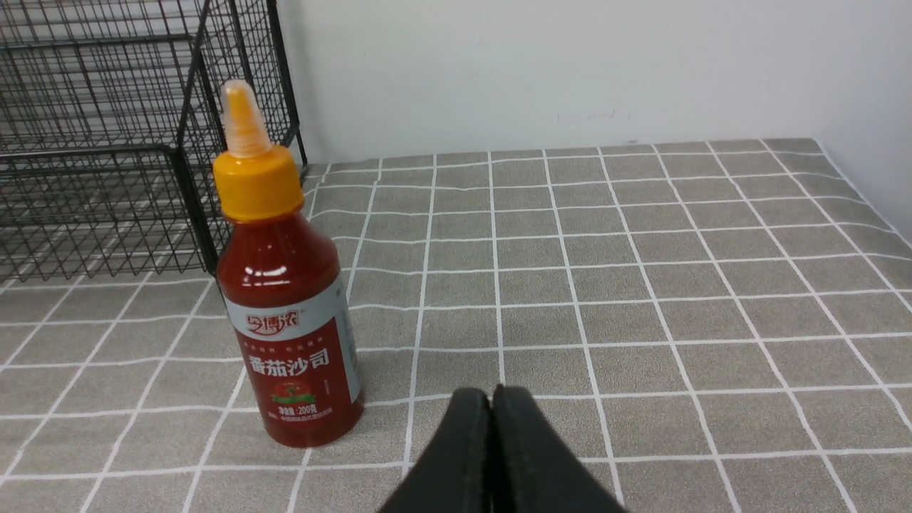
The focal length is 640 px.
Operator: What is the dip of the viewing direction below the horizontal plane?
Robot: 34 degrees
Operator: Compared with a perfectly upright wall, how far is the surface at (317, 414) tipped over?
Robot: 3 degrees
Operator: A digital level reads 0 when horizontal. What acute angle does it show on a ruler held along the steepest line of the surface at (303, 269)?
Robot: 58 degrees
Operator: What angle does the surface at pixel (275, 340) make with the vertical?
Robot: 1 degree
